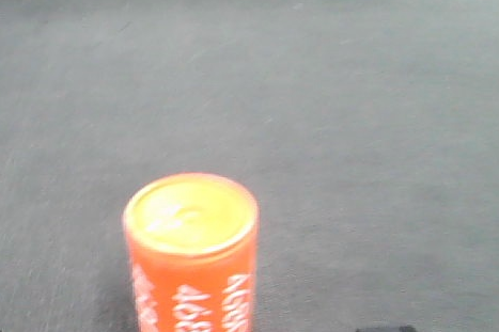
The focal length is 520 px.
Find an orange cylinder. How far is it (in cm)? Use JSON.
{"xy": [190, 223], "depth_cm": 17.7}
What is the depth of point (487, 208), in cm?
32.1
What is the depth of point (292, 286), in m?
0.266
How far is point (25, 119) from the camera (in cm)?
40.5
